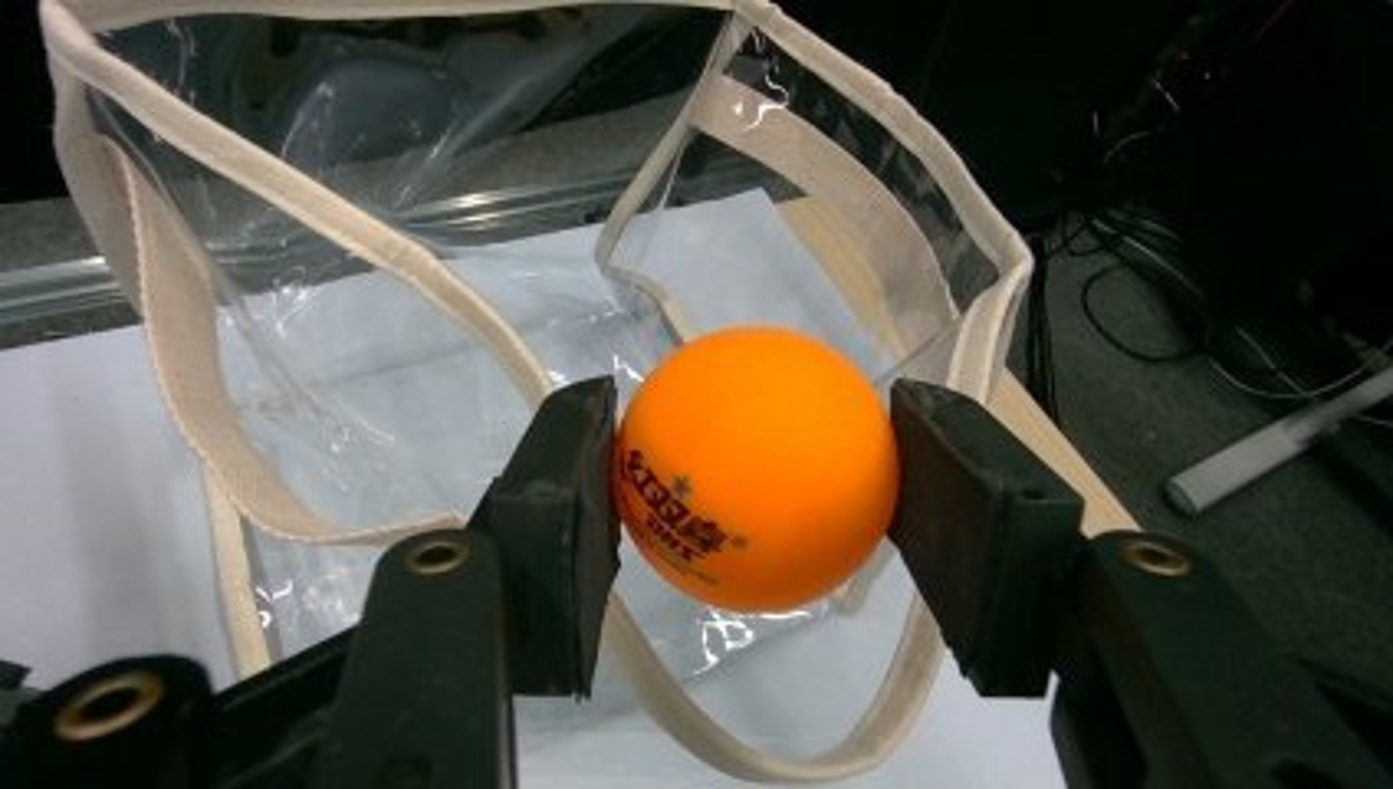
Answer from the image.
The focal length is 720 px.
The orange ball located at (757, 458) width? Measure in cm.
Answer:
3.2
